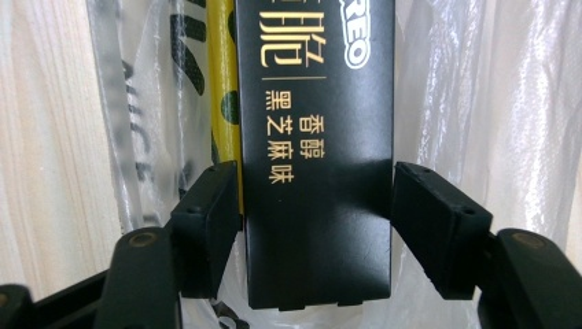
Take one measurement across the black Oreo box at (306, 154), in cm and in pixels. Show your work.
Physical size ~ 4.4 cm
Endpoints: (243, 154), (391, 154)
Size in the image = 391 - 243 = 148 px
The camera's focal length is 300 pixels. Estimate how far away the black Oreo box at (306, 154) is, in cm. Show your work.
Distance = focal length * physical size / size in the image = 300 * 4.4 / 148 = 8.9 cm
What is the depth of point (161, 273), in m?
0.05
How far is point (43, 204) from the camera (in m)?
0.15
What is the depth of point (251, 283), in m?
0.09
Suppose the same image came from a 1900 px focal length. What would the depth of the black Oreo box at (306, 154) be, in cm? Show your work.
Distance = focal length * physical size / size in the image = 1900 * 4.4 / 148 = 56.5 cm
